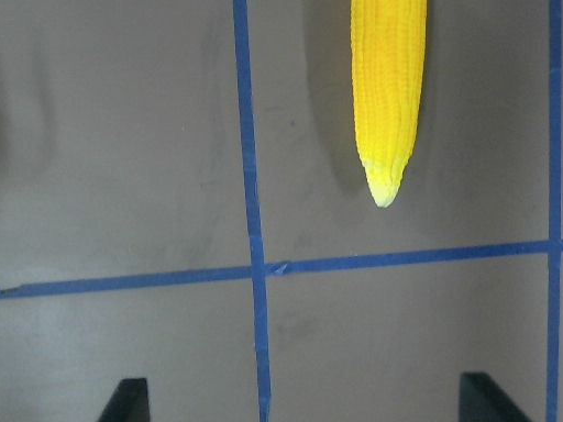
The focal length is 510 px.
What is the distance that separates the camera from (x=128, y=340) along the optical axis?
0.383 metres

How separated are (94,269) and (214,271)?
89 millimetres

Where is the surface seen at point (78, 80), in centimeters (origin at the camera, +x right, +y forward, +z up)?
(-14.2, 35.2, 9.1)

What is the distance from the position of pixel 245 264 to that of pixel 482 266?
18.7 cm

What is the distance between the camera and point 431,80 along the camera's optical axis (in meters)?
0.383

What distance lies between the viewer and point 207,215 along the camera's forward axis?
37.7cm

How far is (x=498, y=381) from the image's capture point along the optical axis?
426mm

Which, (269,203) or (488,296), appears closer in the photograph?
(269,203)

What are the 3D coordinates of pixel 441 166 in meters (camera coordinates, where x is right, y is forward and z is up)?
(0.122, 0.394, 0.034)

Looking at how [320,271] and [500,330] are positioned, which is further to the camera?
[500,330]

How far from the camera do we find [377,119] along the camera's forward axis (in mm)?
344

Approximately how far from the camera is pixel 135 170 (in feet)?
1.200

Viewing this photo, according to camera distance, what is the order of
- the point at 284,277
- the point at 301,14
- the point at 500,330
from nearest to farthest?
the point at 301,14 → the point at 284,277 → the point at 500,330

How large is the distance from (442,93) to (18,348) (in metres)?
0.370

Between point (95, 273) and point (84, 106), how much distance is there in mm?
122

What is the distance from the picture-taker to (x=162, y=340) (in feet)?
1.268

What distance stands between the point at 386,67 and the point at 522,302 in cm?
22.5

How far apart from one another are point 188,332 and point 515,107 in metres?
0.302

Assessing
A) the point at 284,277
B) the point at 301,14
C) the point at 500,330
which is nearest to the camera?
the point at 301,14

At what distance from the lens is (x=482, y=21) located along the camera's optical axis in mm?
381

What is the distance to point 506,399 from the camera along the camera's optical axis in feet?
0.427

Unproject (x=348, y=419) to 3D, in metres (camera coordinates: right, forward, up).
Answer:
(0.053, 0.415, -0.167)
